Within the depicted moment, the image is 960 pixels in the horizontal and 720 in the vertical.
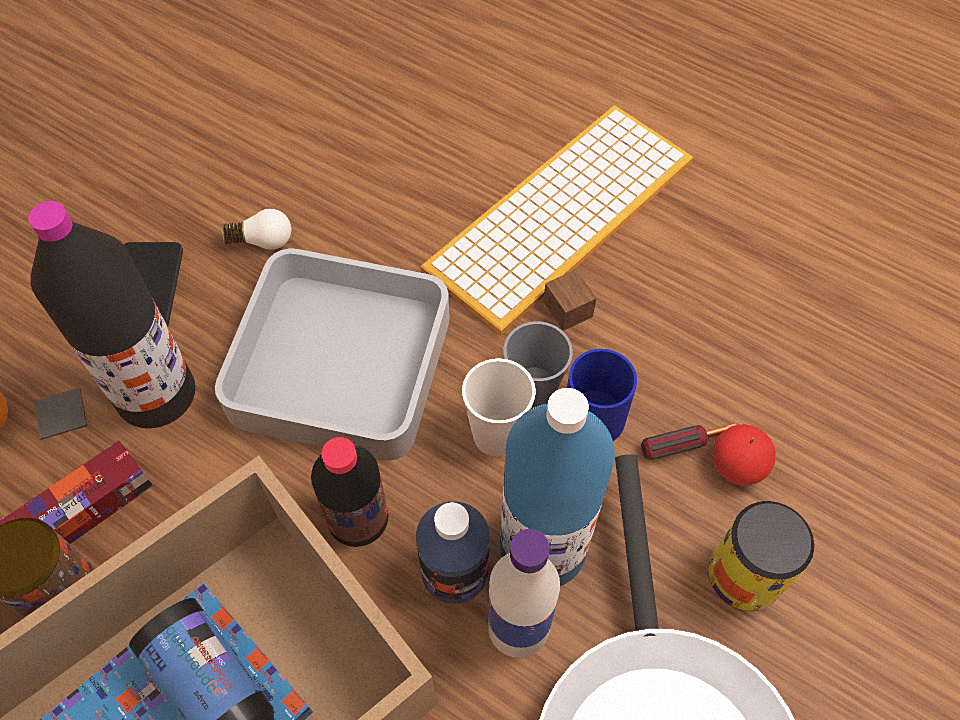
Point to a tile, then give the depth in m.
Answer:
(60, 413), 1.053 m

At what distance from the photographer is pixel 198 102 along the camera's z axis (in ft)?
4.226

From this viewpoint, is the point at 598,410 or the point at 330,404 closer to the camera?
the point at 598,410

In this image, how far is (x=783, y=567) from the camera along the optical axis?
85.9 centimetres

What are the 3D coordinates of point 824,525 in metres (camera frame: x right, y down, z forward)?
(0.354, 0.170, 0.995)

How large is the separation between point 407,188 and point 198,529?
20.41 inches

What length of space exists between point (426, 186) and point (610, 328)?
0.990 feet

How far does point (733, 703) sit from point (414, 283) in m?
0.548

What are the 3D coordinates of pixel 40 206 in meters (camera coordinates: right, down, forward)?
(-0.365, -0.128, 0.805)

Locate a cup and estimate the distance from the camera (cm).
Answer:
(540, 356), 106.6 cm

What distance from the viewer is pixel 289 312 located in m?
1.119

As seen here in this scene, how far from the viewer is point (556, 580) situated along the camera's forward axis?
813 mm

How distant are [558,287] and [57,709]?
653 millimetres

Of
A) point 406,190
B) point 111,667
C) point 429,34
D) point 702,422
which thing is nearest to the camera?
point 111,667

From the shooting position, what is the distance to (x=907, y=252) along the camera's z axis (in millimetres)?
1168

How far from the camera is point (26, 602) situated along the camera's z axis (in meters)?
0.864

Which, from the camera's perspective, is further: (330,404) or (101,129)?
(101,129)

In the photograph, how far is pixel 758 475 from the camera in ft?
3.208

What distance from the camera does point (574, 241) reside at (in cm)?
115.4
